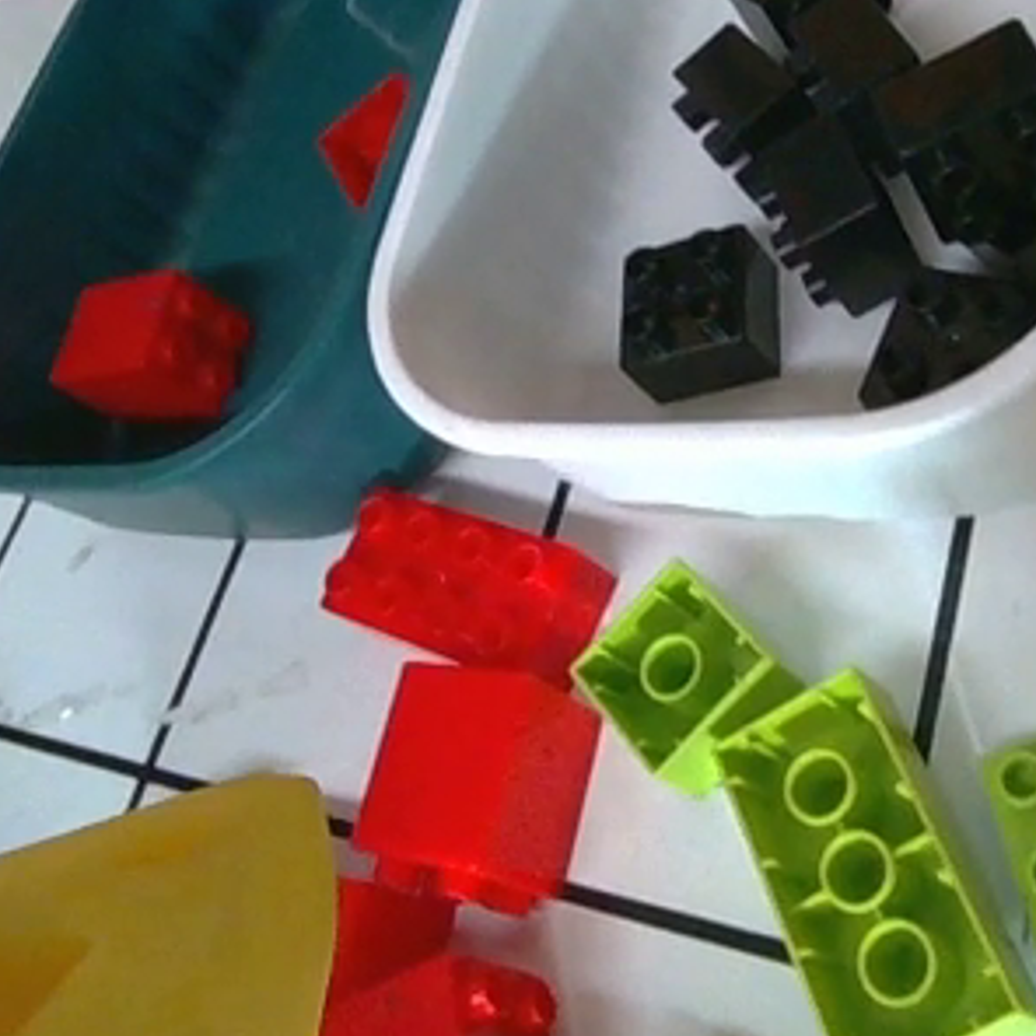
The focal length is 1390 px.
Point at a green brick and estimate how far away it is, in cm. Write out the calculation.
Location: (915, 981)
Edge pixels: (785, 930), (949, 850)
Apparent span = √((949 − 785)² + (930 − 850)²) = 182 px
True span ≈ 3.1 cm
Distance = focal length × true span ÷ apparent span = 1390 × 3.1 ÷ 182 = 23.7 cm
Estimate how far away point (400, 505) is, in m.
0.325
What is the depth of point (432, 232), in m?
0.308
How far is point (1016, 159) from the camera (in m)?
0.255
